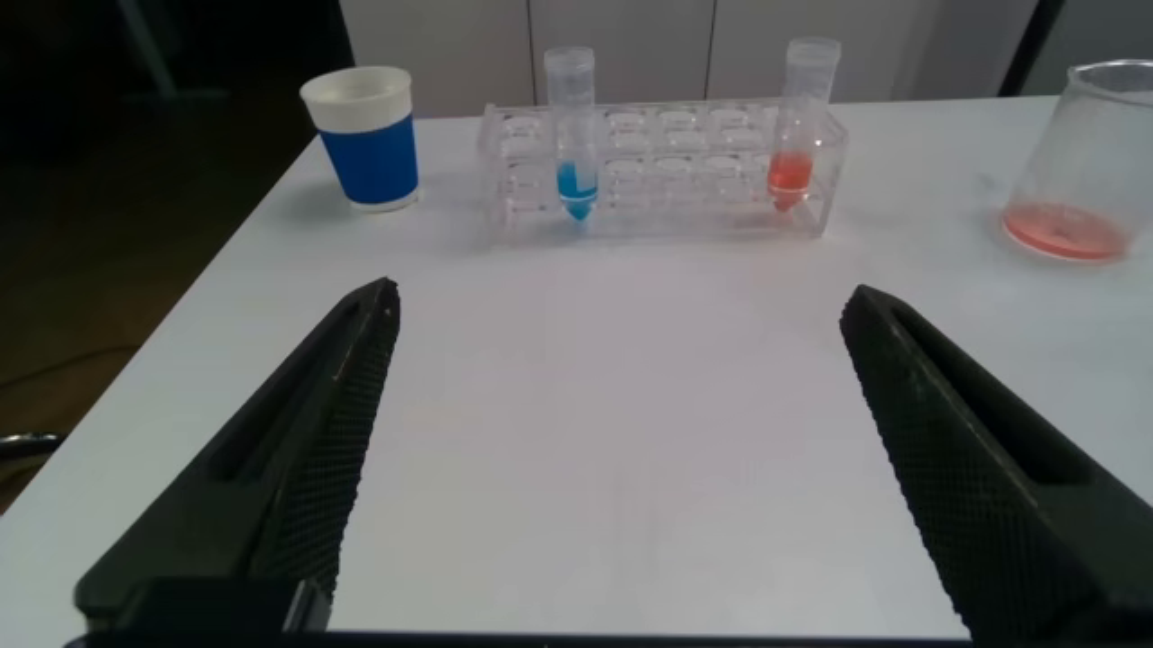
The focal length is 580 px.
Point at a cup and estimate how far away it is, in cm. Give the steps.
Location: (366, 143)
Endpoints: (353, 69), (364, 209)
Size in pixels = sqrt((364 - 353)**2 + (209 - 69)**2) = 140 px
Physical size ~ 10.7 cm
Distance = focal length * physical size / size in pixels = 580 * 10.7 / 140 = 44.3 cm
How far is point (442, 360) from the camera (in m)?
0.336
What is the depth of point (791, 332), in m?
0.342
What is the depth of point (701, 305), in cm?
36.2
